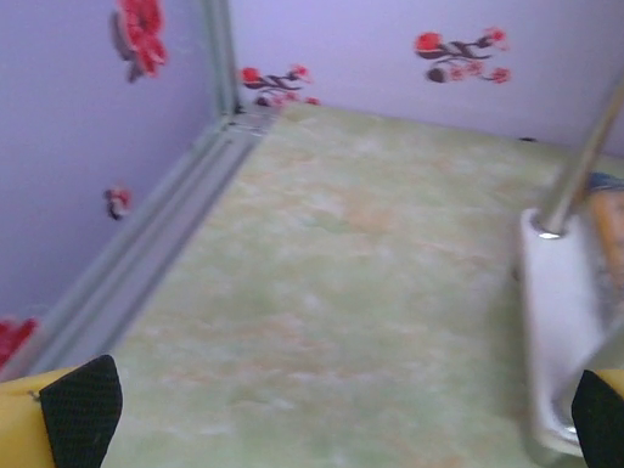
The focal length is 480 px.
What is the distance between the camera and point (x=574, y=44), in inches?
Along the camera's viewing axis, point (x=574, y=44) is 19.3in out.
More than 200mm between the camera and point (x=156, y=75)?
yep
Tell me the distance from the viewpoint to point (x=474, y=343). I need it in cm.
In camera coordinates, point (x=474, y=343) has a depth of 38.1cm.
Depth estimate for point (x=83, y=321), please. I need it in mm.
The distance from the camera to point (x=83, y=321) is 428mm.
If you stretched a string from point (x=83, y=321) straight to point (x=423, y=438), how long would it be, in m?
The Euclidean distance from point (x=83, y=321) to point (x=423, y=438) measures 0.299m.
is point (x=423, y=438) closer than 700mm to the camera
yep
